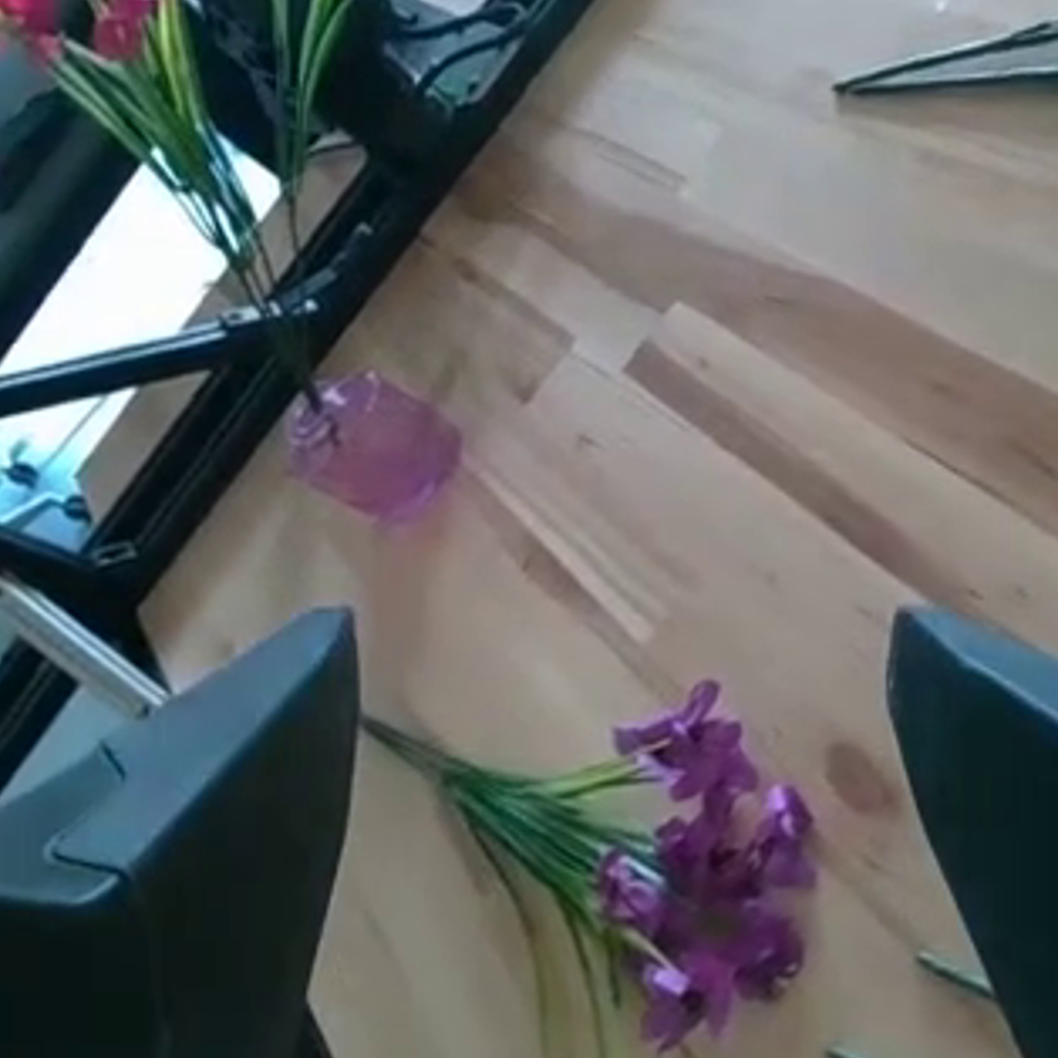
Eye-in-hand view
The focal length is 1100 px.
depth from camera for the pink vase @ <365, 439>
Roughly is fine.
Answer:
roughly 54 centimeters
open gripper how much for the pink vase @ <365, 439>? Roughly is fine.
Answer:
roughly 8 centimeters
